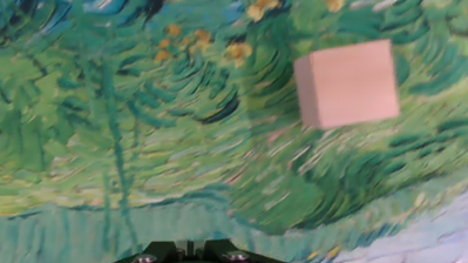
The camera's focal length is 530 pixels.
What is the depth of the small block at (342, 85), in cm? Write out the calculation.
Actual span: about 7.6 cm
Endpoints: (298, 93), (394, 77)
Apparent span = sqrt((394 - 298)^2 + (93 - 77)^2) = 97 px
Distance = focal length * actual span / apparent span = 530 * 7.6 / 97 = 41.5 cm
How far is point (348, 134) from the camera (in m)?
0.46
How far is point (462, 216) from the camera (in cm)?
46.8
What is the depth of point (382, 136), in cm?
46.5
